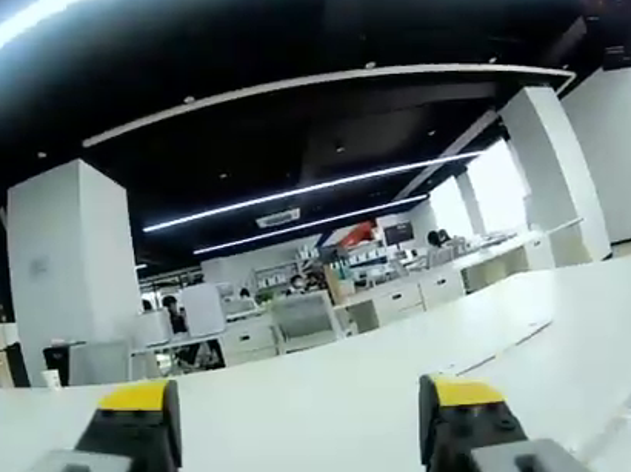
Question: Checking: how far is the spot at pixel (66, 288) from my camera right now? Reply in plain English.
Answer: 216 cm, roughly.

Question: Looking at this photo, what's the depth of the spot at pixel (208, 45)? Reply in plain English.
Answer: About 211 cm.

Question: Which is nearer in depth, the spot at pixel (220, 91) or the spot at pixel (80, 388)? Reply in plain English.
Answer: The spot at pixel (80, 388), it seems.

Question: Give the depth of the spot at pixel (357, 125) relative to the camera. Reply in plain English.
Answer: Approximately 392 cm.

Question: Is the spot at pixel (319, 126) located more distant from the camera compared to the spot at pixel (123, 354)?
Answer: Yes.

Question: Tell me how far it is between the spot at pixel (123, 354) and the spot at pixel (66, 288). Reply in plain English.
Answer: About 148 cm apart.

